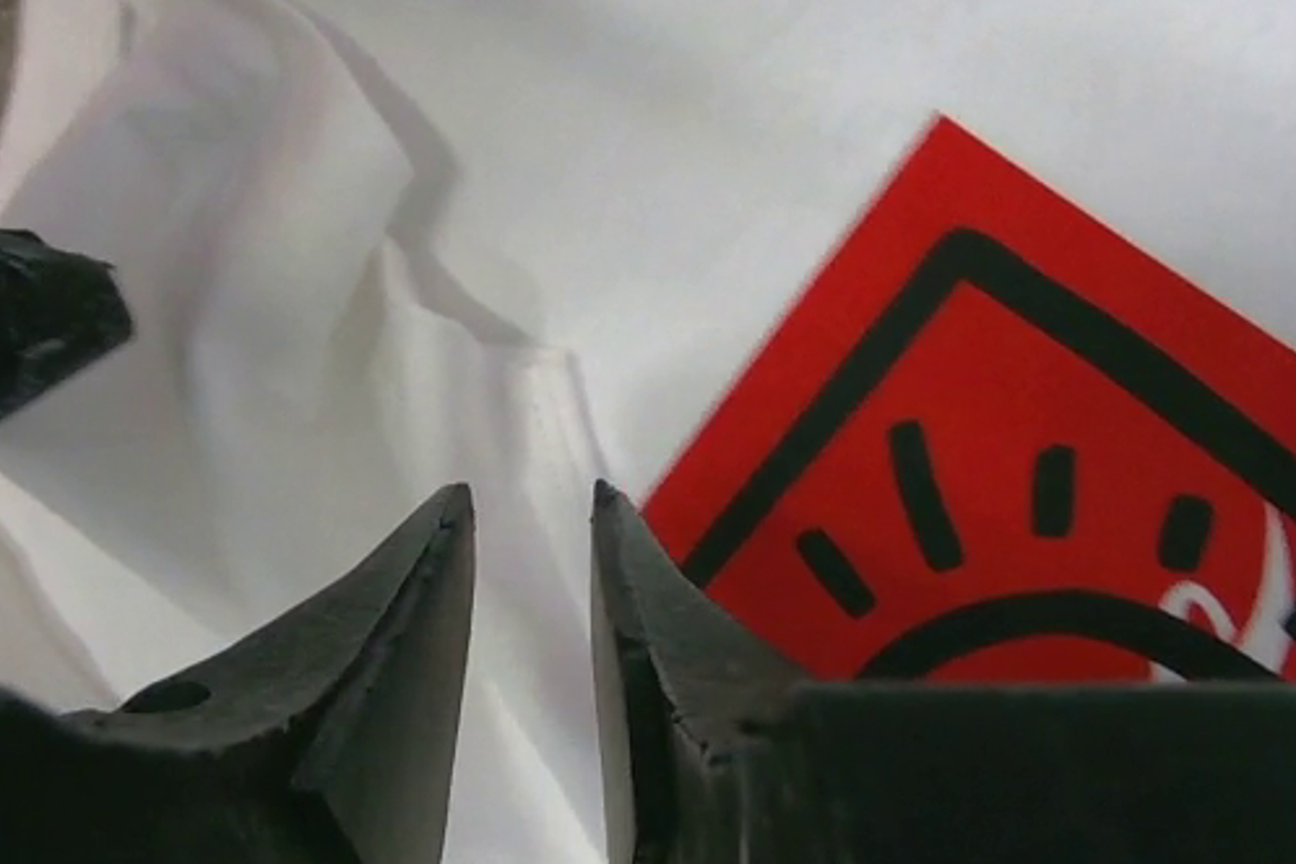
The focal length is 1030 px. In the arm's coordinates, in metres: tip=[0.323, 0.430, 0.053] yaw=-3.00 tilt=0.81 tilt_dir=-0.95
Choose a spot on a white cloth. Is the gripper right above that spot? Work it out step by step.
White cloth: at (524, 71)
Where the gripper would land: (620, 461)
Offset right in the image ≈ -0.018 m
Offset up in the image ≈ 0.066 m
Image right, in the arm's axes = (cos(yaw), sin(yaw)) = (cos(-3.00), sin(-3.00)) = (-0.990, -0.141)
Image up, in the arm's axes = (-sin(yaw), cos(yaw)) = (0.141, -0.990)
Move = offset right * image right + offset up * image up = -0.018 * (-0.990, -0.141) + 0.066 * (0.141, -0.990) = (0.027, -0.063) m
Target = tip + move = (0.323, 0.430) + (0.027, -0.063) = (0.350, 0.367) m
Length of the move = sqrt(0.027^2 + (-0.063)^2) = 0.069 m
Lined up (within 0.02 m)? 0.069 >= 0.02, so no
